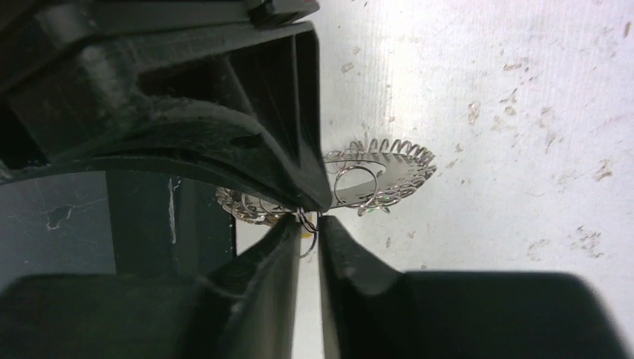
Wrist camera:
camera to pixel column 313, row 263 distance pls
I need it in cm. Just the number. 33.8
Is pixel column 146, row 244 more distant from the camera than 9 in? Yes.
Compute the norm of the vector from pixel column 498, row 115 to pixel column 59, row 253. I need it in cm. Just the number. 47.9
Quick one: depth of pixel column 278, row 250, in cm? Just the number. 9.6
